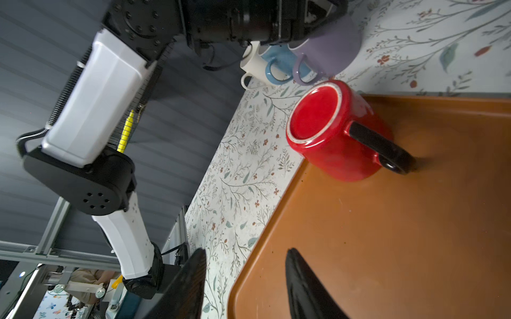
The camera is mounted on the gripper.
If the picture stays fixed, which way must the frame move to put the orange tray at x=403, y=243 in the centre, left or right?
Right
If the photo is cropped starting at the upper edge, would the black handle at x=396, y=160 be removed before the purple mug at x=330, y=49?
No
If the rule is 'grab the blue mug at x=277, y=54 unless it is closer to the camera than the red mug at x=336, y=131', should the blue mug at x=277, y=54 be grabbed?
Yes
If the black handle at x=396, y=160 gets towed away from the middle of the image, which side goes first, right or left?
Right
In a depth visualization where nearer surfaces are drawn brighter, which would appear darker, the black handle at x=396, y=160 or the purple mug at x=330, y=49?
The purple mug
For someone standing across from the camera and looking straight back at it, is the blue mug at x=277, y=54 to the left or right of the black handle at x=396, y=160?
Right
